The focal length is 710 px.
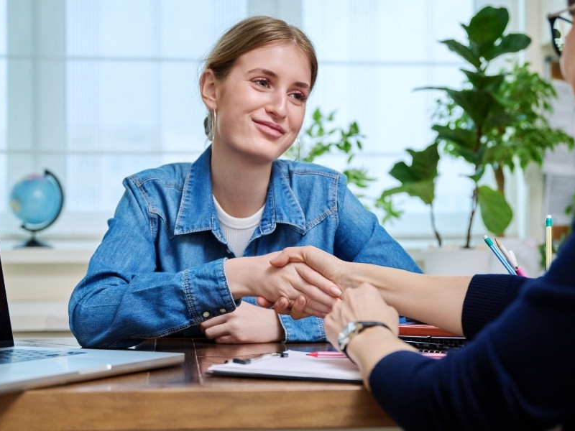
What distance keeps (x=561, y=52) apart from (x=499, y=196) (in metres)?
1.37

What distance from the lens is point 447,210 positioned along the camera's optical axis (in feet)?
9.72

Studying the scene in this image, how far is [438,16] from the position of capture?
9.57 feet

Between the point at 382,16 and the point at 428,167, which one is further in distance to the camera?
the point at 382,16

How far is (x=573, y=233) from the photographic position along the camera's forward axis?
647mm

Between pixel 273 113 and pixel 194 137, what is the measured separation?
56.6 inches

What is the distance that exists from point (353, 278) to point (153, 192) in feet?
1.69

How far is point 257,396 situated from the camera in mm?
756

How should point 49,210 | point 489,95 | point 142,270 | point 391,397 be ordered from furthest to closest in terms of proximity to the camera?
point 49,210
point 489,95
point 142,270
point 391,397

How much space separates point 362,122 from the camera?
2.92m

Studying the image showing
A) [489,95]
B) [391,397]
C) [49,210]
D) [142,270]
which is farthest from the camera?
[49,210]

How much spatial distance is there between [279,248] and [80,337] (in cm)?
49

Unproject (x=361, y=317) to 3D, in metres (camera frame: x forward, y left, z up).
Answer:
(0.87, -0.09, -0.12)

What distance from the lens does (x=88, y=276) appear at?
4.16 feet

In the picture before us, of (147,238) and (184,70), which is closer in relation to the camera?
(147,238)

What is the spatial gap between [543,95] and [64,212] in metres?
1.87

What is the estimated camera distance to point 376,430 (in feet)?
2.69

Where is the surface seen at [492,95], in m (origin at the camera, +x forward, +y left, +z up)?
(2.19, -0.63, 0.37)

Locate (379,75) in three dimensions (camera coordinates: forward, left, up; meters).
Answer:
(2.93, -0.38, 0.58)

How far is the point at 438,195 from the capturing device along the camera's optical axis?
295cm

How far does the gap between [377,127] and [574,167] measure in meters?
0.79

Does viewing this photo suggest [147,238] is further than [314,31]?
No

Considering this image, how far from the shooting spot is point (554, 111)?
275 centimetres
